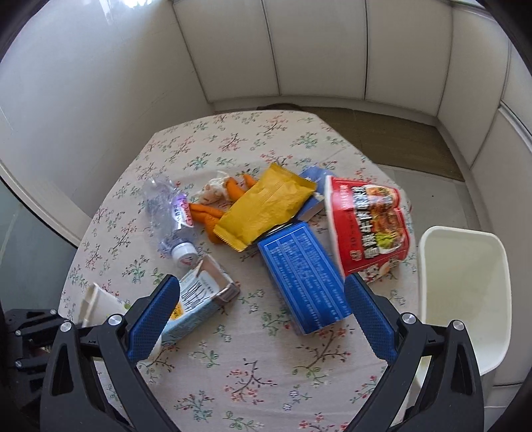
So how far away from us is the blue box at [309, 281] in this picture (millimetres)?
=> 179 mm
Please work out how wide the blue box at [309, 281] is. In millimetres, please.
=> 56 mm
